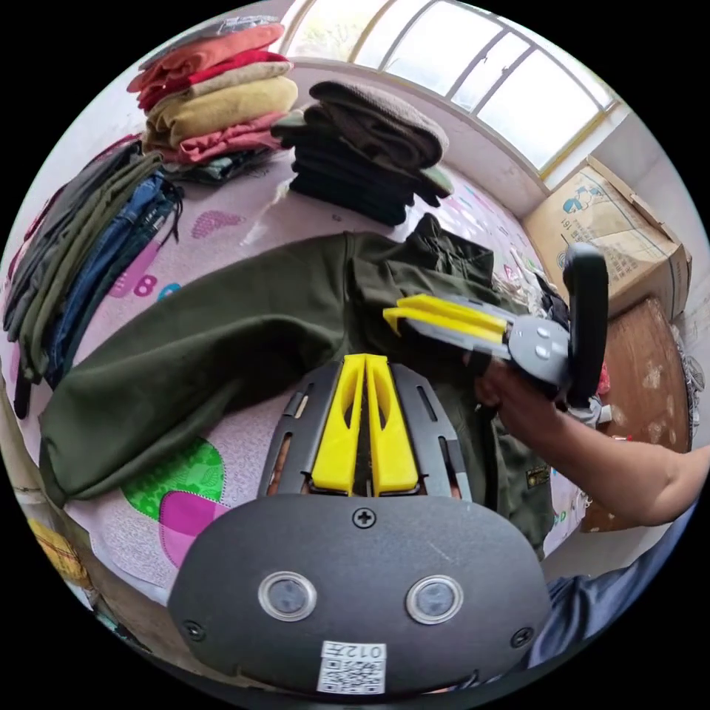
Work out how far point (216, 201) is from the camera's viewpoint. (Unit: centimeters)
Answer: 31.1 cm
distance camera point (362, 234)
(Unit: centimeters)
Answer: 34.4 cm
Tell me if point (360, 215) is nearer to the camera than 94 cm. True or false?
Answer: true
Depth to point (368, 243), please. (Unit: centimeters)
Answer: 34.6 cm
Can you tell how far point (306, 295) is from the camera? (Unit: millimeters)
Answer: 279 mm
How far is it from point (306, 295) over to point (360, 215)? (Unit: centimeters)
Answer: 31.8 cm
